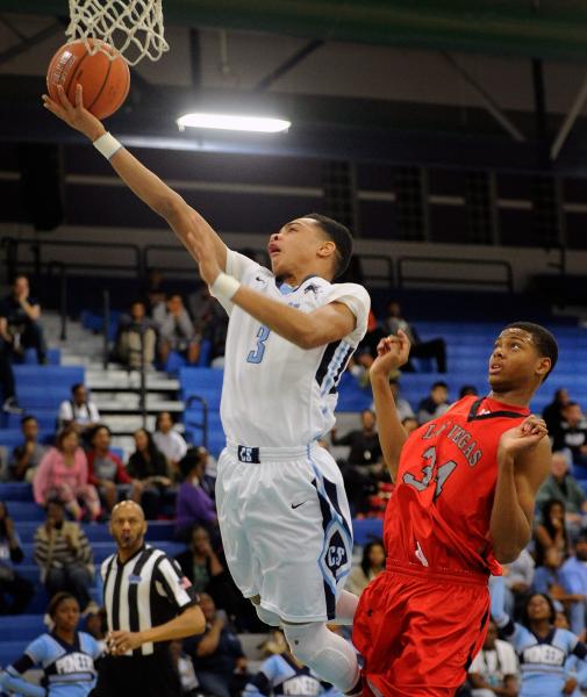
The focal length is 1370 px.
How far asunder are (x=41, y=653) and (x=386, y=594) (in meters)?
6.61

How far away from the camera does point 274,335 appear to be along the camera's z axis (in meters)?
5.98

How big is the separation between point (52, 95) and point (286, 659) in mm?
8154

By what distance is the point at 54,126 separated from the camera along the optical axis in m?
16.5

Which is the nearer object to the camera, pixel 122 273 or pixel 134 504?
pixel 134 504

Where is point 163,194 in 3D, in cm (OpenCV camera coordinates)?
(-57, -67, 596)

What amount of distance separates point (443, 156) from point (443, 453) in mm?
12605

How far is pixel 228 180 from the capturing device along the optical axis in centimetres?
2655

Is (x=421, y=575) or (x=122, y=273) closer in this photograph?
(x=421, y=575)

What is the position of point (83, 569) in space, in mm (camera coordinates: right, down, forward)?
(-2154, 2267, 13992)

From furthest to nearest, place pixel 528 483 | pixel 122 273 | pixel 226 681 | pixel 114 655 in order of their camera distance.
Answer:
pixel 122 273, pixel 226 681, pixel 114 655, pixel 528 483

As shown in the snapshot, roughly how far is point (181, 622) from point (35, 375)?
33.8 ft

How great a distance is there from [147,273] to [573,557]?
34.6ft

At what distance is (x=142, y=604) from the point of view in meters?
8.97

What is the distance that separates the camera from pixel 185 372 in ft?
64.0

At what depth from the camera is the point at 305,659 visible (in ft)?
20.1

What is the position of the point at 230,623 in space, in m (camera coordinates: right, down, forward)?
(-0.65, 2.86, 14.22)

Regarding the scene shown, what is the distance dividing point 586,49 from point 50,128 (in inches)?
253

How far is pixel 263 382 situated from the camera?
5906 millimetres

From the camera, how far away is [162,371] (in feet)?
66.2

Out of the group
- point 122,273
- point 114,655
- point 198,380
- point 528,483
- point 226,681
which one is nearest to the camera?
point 528,483

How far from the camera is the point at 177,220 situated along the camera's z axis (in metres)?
5.90

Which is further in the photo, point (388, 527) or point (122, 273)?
point (122, 273)
